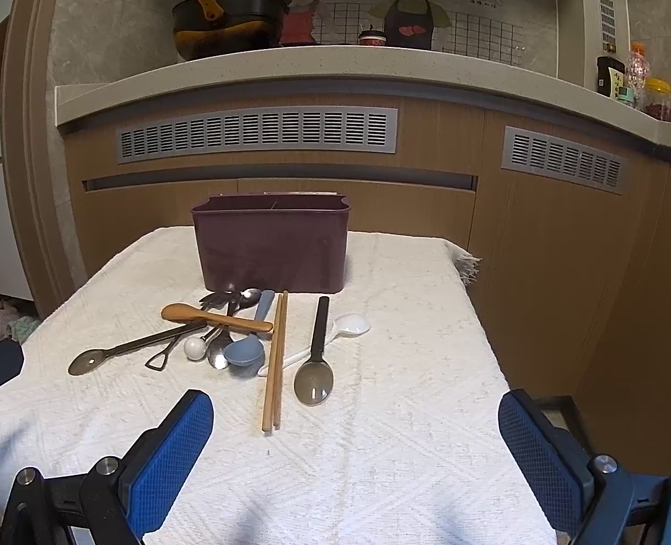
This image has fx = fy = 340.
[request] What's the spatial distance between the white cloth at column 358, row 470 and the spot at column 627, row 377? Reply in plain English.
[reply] Straight line: 72.2 cm.
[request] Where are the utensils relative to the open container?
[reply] The utensils are lying in front of the container.
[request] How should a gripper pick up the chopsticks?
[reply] Close the jaws across both sticks near their middle, keeping them side by side, and lift gently.
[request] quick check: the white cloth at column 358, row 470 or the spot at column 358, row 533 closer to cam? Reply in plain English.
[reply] It looks like the spot at column 358, row 533 is nearer.
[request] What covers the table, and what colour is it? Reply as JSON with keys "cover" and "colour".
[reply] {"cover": "cloth", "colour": "white"}
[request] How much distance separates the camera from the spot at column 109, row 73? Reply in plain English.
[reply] Roughly 69.4 cm from the viewpoint.
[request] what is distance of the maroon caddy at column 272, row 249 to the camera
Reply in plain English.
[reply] I'd estimate 38.7 cm.
